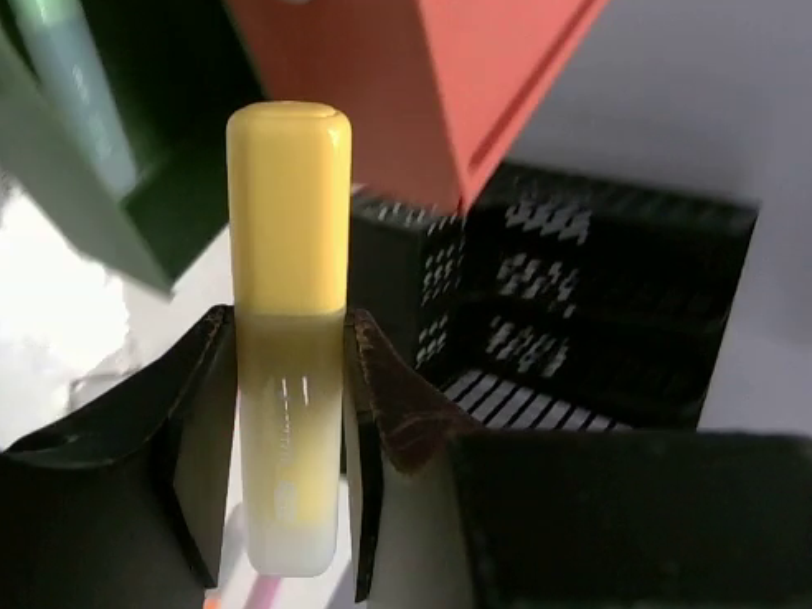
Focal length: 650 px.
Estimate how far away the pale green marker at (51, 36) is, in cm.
23.6
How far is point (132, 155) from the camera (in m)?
0.272
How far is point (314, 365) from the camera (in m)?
0.134
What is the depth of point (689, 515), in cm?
3.1
